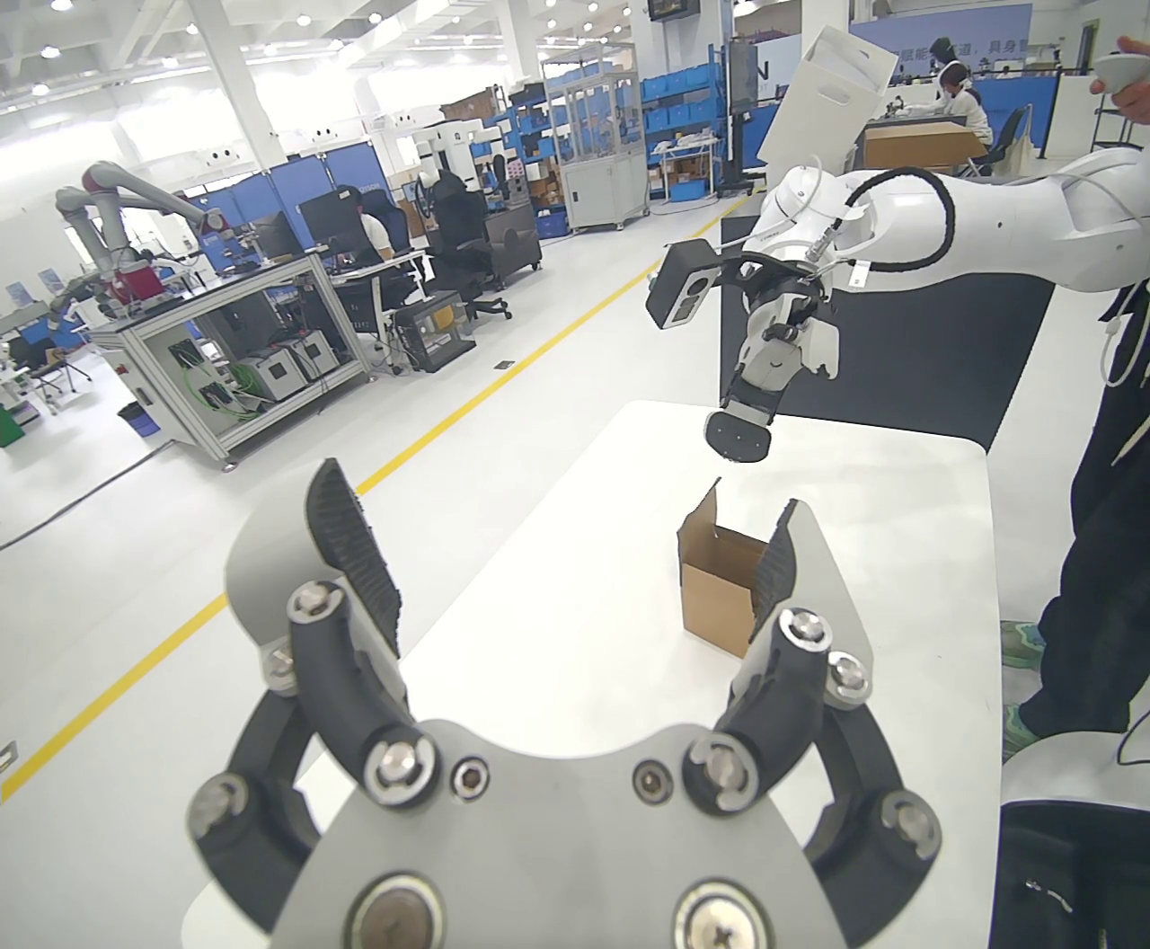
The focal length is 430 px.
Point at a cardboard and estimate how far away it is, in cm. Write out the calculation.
Location: (932, 143)
Edge pixels: (863, 145), (982, 145)
Size in pixels = 982 - 863 = 119 px
Real size ≈ 23.8 cm
Depth = focal length · real size / size in pixels = 430 · 23.8 / 119 = 86.0 cm
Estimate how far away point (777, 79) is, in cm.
541.3
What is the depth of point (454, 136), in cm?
394.6
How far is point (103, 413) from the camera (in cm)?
404.6
